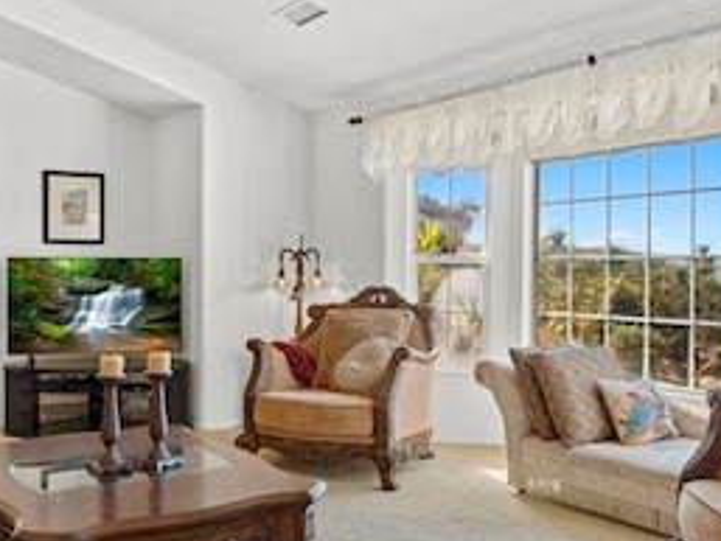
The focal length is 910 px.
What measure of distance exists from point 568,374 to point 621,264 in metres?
0.90

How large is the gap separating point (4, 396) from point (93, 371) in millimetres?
670

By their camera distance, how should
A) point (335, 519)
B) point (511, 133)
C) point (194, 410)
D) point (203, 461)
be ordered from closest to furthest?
point (203, 461) → point (335, 519) → point (511, 133) → point (194, 410)

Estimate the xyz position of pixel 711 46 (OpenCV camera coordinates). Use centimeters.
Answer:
(145, -93, 380)

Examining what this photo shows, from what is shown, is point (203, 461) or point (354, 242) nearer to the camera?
point (203, 461)

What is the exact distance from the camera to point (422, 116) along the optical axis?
5.38 metres

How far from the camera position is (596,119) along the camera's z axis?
172 inches

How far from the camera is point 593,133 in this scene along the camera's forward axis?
4423 millimetres

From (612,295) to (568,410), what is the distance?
0.98 m

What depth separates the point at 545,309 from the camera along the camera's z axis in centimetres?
517

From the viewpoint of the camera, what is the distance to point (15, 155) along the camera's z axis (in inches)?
243

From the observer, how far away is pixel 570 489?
4040mm

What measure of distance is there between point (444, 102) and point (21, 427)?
3.30 m

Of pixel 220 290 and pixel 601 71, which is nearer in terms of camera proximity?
pixel 601 71

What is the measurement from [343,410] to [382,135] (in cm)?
192

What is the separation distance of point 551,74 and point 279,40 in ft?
5.36

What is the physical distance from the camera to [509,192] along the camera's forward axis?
5317 mm

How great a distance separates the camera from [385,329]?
510cm

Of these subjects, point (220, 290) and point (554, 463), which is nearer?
point (554, 463)

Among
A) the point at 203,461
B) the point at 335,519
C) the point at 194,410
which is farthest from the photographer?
the point at 194,410

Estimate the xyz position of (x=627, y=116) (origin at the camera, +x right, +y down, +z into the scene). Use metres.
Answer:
(1.22, -0.70, 4.20)

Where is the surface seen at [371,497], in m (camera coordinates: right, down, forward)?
(0.05, 1.08, 4.27)

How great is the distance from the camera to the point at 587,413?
403cm
